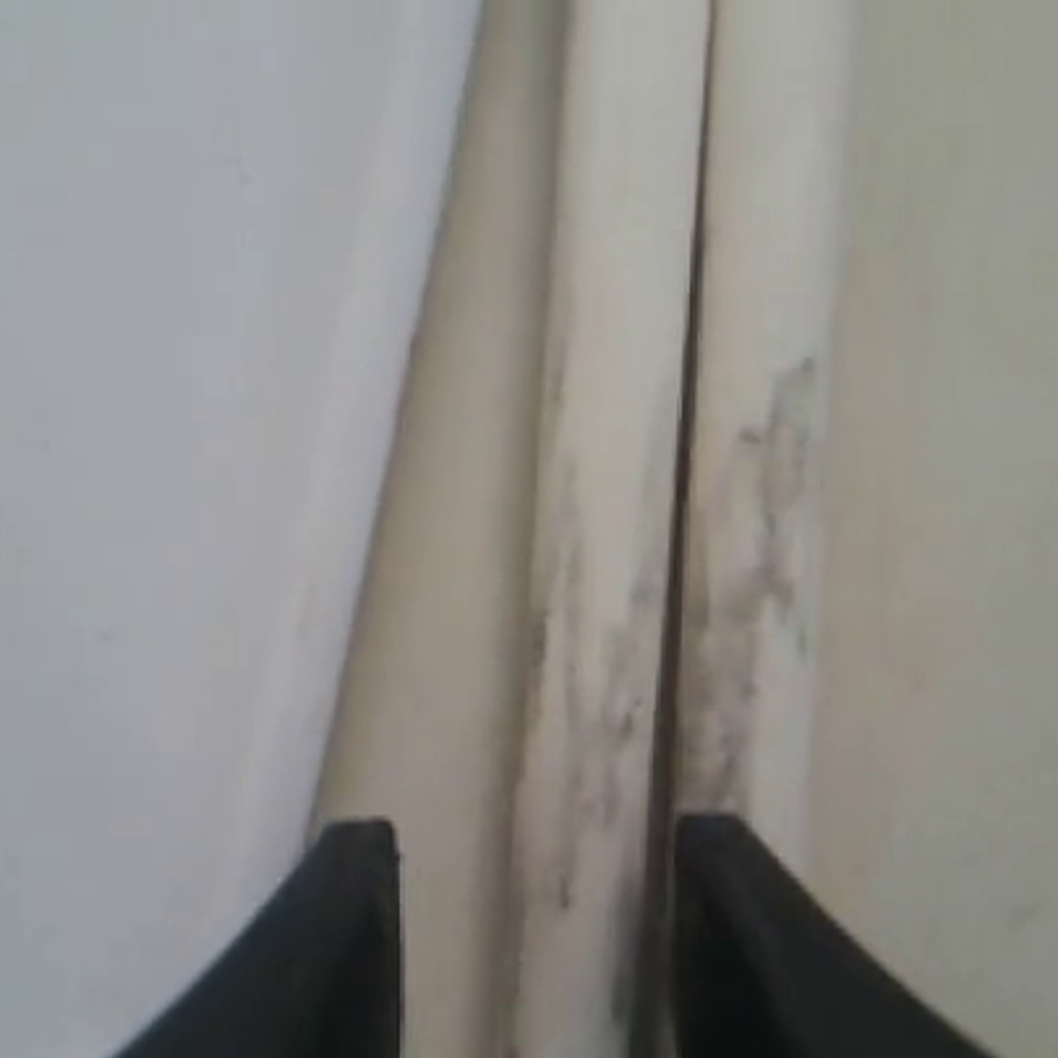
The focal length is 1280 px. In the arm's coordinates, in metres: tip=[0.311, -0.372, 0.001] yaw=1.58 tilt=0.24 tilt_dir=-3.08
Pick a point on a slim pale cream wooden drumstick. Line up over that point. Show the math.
Slim pale cream wooden drumstick: at (636, 66)
Where the gripper would land: (541, 890)
Offset right in the picture ≈ 0.009 m
Offset up in the picture ≈ 0.078 m
Picture right, in the arm's axes = (cos(yaw), sin(yaw)) = (cos(1.58), sin(1.58)) = (-0.009, 1.000)
Picture up, in the arm's axes = (-sin(yaw), cos(yaw)) = (-1.000, -0.009)
Move = offset right · picture right + offset up · picture up = 0.009 · (-0.009, 1.000) + 0.078 · (-1.000, -0.009) = (-0.078, 0.008) m
New position = tip + move = (0.311, -0.372) + (-0.078, 0.008) = (0.233, -0.364) m
Length of the move = √((-0.078)² + 0.008²) = 0.078 m
Lined up already (within 0.02 m)? 0.078 ≥ 0.02, so no
